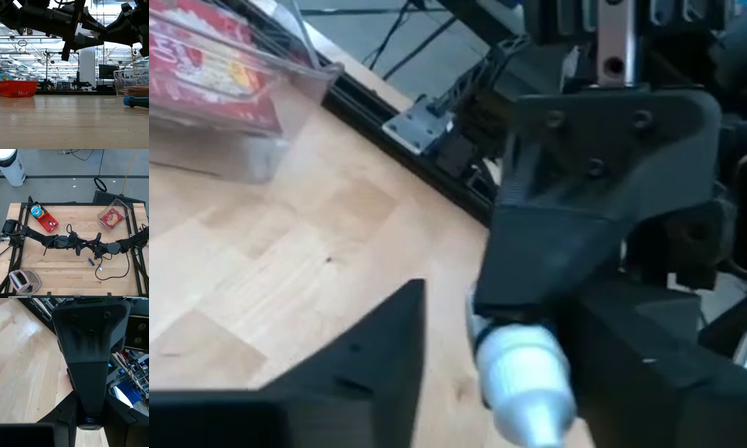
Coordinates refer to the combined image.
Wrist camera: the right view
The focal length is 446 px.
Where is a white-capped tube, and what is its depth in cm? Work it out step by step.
Location: (525, 376)
Endpoints: (484, 398), (570, 386)
Apparent size = √((570 - 484)² + (398 - 386)²) = 87 px
Actual size ≈ 1.5 cm
Distance = focal length × actual size / apparent size = 446 × 1.5 / 87 = 7.7 cm
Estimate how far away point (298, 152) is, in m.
0.391
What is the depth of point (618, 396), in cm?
7.5
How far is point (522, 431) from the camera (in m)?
0.071
